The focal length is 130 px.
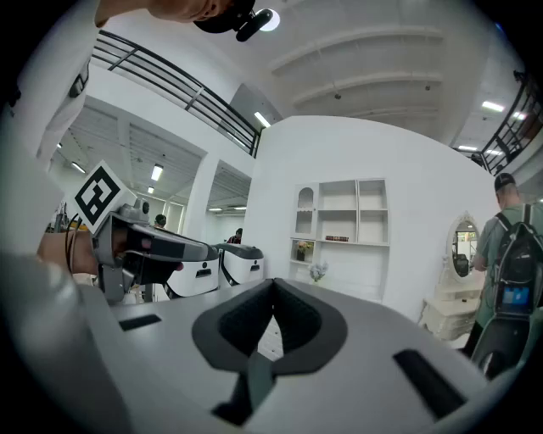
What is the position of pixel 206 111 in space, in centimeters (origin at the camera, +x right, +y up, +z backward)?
(-130.6, 207.3, -191.8)

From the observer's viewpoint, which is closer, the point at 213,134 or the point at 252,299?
the point at 252,299

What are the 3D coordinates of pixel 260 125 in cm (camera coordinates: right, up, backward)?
(-50.7, 353.2, -427.9)

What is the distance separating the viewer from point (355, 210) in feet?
3.666

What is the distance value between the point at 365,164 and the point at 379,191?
40.0 cm

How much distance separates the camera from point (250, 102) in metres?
3.508

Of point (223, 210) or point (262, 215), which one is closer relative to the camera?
point (262, 215)

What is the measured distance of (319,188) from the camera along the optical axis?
139.6cm

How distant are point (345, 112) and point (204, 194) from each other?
5.135 meters

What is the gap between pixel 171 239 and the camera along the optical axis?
12.9cm

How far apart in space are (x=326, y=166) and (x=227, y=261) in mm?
1759

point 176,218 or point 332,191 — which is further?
point 176,218

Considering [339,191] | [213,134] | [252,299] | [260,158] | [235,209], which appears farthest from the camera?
[235,209]

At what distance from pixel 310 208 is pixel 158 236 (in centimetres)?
138.0

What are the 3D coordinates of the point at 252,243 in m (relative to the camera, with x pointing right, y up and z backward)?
(-0.354, -0.454, -2.129)

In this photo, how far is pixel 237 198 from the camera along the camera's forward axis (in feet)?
15.306

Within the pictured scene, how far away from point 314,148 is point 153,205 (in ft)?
24.216

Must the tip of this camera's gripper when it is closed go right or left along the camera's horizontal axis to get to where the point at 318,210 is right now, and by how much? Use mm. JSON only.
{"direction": "right", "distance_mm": 494}

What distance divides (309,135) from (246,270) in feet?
7.443

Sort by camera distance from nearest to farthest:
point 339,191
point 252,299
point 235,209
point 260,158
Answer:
1. point 252,299
2. point 339,191
3. point 260,158
4. point 235,209

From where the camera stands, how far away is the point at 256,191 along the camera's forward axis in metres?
2.354

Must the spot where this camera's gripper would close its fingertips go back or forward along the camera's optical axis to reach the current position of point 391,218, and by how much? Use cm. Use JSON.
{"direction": "forward", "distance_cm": 83.7}

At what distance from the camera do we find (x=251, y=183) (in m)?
2.511

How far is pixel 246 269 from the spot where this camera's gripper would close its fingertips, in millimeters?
1445

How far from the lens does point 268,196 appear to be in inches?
83.87

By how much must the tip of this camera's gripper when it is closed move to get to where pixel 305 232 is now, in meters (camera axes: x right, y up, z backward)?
(0.353, -0.119, -1.262)

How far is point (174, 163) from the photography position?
2.478m
